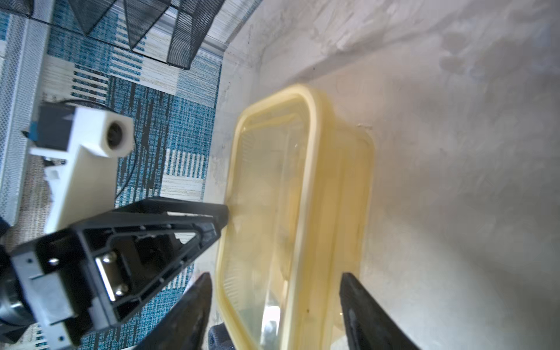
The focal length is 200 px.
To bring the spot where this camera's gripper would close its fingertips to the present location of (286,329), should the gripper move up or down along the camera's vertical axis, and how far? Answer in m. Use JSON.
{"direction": "down", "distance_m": 0.025}

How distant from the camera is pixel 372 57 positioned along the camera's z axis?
156 mm

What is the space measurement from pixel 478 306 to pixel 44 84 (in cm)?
72.6

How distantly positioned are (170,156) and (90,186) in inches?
17.86

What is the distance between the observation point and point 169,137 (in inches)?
22.12

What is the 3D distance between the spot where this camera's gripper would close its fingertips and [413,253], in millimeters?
85

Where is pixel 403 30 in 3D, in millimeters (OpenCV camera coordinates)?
(89, -94, 138)

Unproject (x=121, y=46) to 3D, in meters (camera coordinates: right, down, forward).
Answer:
(-0.387, -0.293, 0.487)

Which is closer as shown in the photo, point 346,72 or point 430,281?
point 430,281

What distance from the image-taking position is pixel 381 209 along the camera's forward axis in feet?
0.45

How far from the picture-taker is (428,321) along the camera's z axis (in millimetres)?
109

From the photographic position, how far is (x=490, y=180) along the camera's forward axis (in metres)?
0.10

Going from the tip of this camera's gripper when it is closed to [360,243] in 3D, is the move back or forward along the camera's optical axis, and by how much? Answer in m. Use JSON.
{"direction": "forward", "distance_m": 0.048}

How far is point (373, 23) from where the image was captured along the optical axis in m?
0.16

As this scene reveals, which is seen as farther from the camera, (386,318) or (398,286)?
(398,286)

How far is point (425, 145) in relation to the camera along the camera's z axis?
11.9cm

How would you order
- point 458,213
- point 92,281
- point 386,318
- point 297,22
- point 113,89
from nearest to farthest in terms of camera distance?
point 386,318 < point 458,213 < point 92,281 < point 297,22 < point 113,89

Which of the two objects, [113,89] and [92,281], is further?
[113,89]

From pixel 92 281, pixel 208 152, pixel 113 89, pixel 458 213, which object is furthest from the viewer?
pixel 208 152

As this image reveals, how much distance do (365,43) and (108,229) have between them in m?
0.23

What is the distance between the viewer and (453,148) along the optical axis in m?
0.11

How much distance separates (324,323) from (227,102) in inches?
17.34

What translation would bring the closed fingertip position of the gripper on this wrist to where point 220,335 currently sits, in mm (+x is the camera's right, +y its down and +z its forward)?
(-60, 111, 115)

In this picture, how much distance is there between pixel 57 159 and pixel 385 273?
0.24m

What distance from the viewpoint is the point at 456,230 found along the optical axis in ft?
0.34

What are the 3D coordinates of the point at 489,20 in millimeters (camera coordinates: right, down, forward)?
(111, -74, 102)

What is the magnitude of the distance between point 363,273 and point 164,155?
57.6cm
